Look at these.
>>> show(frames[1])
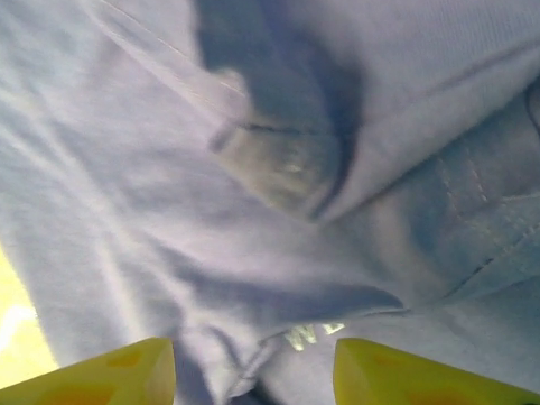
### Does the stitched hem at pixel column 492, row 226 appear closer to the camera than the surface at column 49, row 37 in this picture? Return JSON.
{"result": true}

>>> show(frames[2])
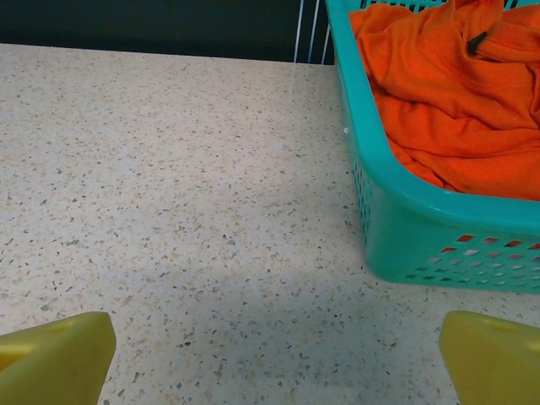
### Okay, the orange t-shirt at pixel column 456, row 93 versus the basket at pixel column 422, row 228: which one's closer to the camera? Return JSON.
{"result": "basket"}

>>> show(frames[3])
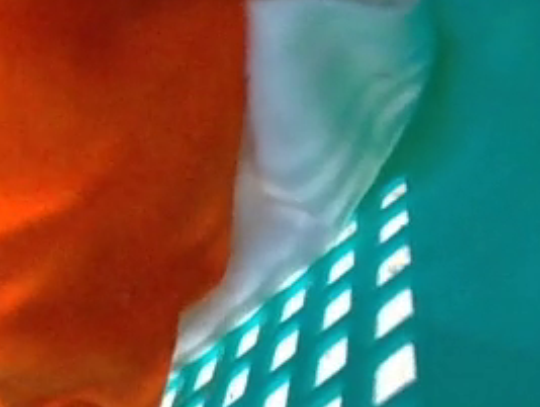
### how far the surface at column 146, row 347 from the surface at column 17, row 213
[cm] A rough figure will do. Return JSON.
{"result_cm": 3}

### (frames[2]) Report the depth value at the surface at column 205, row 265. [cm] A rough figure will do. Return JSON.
{"result_cm": 21}

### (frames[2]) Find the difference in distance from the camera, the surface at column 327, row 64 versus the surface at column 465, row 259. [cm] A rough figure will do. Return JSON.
{"result_cm": 27}

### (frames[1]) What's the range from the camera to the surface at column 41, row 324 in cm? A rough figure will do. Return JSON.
{"result_cm": 18}

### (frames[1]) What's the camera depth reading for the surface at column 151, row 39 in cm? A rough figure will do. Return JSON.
{"result_cm": 14}

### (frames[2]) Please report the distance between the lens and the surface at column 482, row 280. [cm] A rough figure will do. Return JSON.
{"result_cm": 19}

